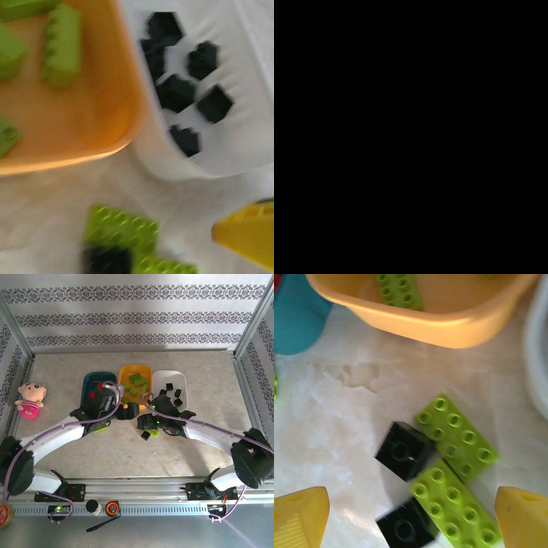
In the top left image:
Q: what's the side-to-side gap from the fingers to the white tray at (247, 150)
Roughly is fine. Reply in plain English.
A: The horizontal offset in the image from the tool tip to the white tray at (247, 150) is 12 centimeters to the right.
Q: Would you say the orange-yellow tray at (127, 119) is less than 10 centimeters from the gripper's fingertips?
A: no
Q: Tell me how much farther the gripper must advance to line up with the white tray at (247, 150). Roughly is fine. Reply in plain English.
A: The white tray at (247, 150) lies ahead of the gripper tips, along the gripper axis, by 24 centimeters.
